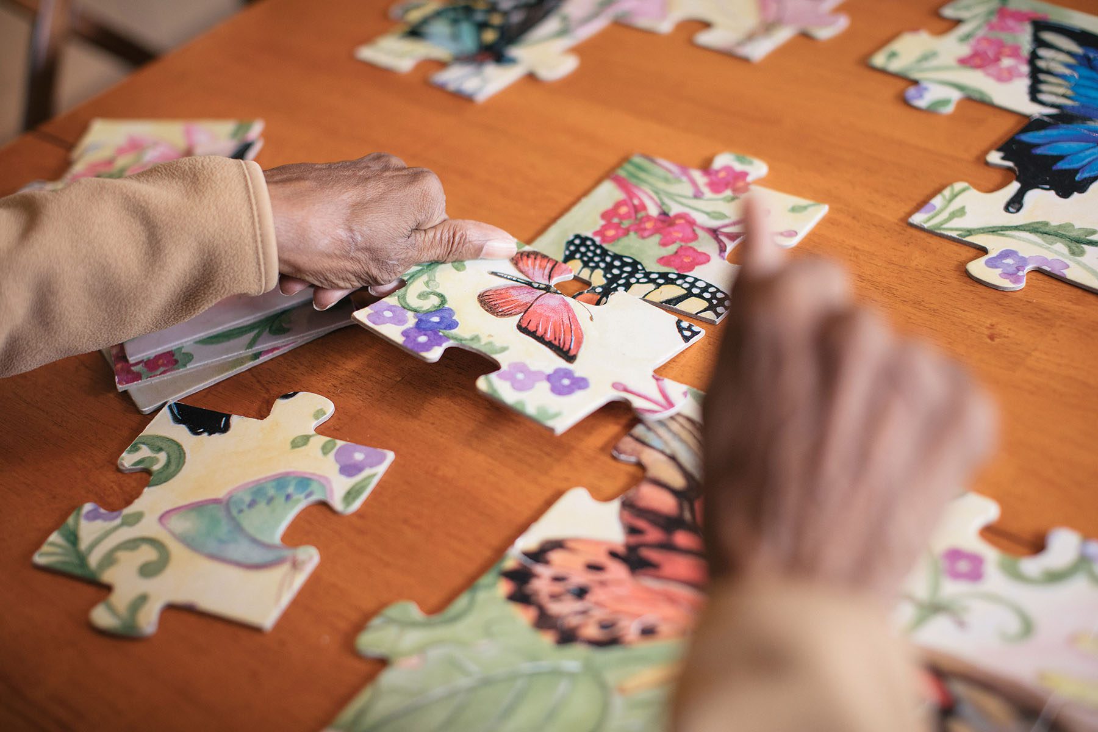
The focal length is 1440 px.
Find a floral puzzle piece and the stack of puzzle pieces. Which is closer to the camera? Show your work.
Floral puzzle piece: at (215, 513), depth ≈ 68.9 cm
Stack of puzzle pieces: at (226, 319), depth ≈ 78.1 cm
Comparison: 68.9 < 78.1
Closer to the camera: floral puzzle piece
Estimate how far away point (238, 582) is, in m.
0.663
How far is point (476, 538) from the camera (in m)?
0.675
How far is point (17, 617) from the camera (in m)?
0.668
